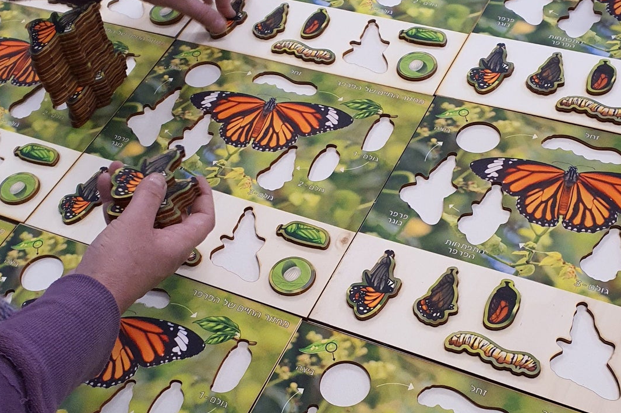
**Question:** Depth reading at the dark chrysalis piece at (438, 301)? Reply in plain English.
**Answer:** Depth: 85.9 cm.

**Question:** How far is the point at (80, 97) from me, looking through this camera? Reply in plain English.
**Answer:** It's roughly 99.1 cm from the lens.

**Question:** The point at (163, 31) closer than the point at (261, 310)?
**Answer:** No

